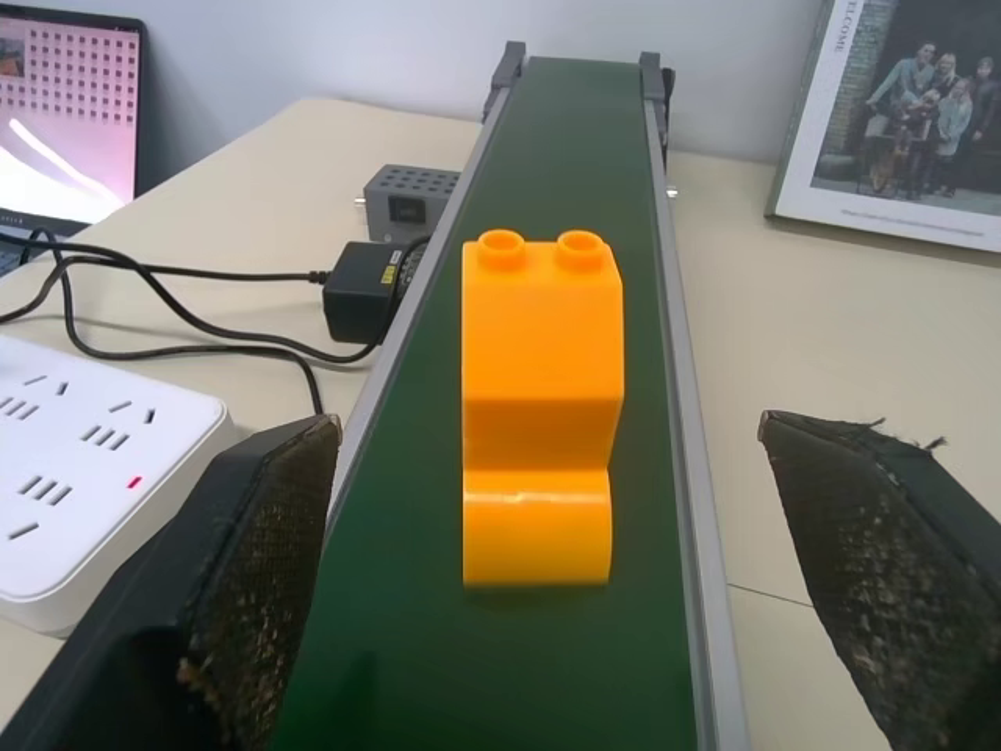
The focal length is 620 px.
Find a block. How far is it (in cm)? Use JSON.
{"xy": [535, 410], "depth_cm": 10.8}
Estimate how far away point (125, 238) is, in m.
0.390
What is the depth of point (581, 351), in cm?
10.6
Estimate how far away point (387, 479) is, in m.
0.149
